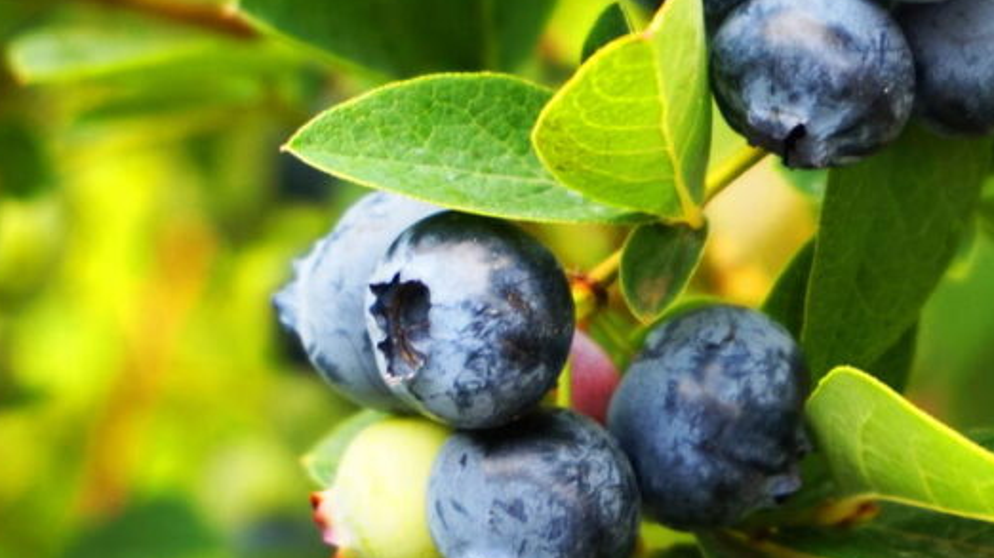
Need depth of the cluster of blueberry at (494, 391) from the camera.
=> Approximately 187 millimeters
